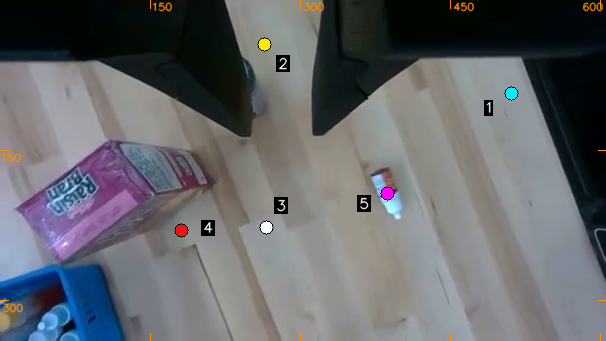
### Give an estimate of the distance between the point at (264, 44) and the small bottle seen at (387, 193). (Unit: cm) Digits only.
18.2

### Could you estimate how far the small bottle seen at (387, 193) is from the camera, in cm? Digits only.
28.2

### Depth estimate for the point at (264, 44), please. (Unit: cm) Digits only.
29.4

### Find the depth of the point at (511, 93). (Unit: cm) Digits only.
29.8

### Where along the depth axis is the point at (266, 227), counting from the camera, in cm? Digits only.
29.7

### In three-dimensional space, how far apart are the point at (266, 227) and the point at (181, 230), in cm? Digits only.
8.2

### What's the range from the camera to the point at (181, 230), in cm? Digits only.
29.5

